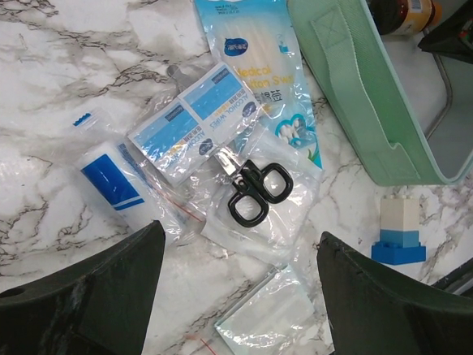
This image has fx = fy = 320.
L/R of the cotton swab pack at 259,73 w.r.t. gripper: right
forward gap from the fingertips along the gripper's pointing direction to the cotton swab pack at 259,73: 19 centimetres
